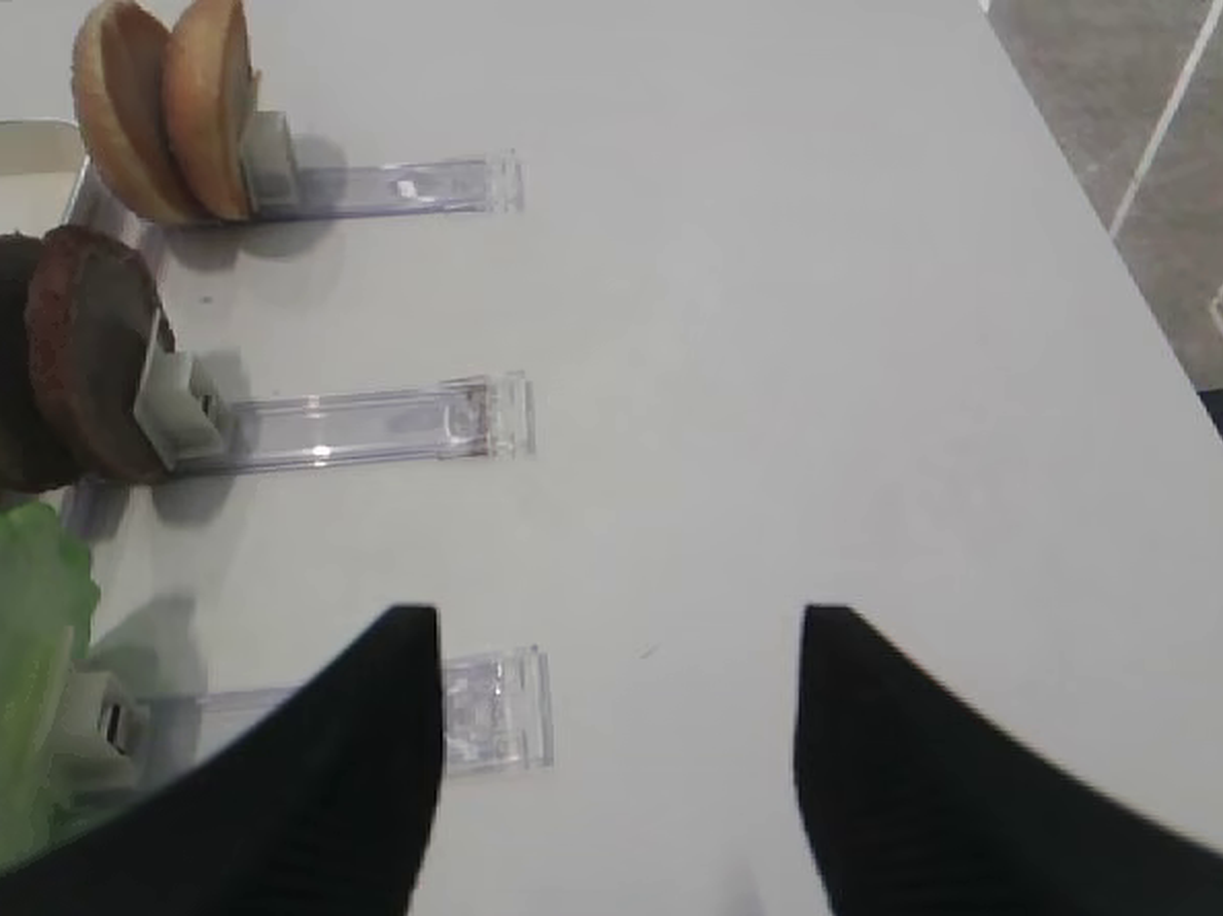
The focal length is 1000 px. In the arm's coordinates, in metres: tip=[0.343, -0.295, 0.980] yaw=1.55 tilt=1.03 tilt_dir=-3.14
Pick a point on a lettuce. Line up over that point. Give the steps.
Lettuce: pixel (11, 661)
Spot straight below the gripper: below the picture
Error right in the picture ≈ -0.160 m
Error up in the picture ≈ 0.064 m
Picture right, in the arm's axes = (cos(yaw), sin(yaw)) = (cos(1.55), sin(1.55)) = (0.021, 1.000)
Picture up, in the arm's axes = (-sin(yaw), cos(yaw)) = (-1.000, 0.021)
Move = error right × picture right + error up × picture up = -0.160 × (0.021, 1.000) + 0.064 × (-1.000, 0.021) = (-0.067, -0.159) m
Target = tip + move = (0.343, -0.295) + (-0.067, -0.159) = (0.276, -0.454) m
Distance to move = √((-0.067)² + (-0.159)²) = 0.173 m
Lined up already (within 0.02 m)? 0.173 ≥ 0.02, so no
